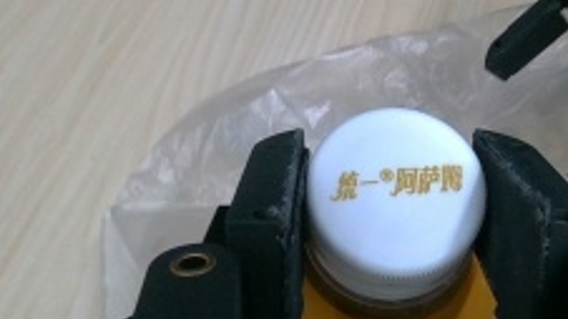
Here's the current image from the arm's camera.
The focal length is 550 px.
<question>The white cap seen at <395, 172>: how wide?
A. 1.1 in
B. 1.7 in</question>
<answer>A.</answer>
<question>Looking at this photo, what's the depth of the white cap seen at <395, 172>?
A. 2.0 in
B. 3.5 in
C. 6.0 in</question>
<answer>B.</answer>
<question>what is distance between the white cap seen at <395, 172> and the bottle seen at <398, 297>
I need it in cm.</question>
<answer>2.0 cm</answer>
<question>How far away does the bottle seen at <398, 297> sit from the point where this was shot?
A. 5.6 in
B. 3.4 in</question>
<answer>B.</answer>
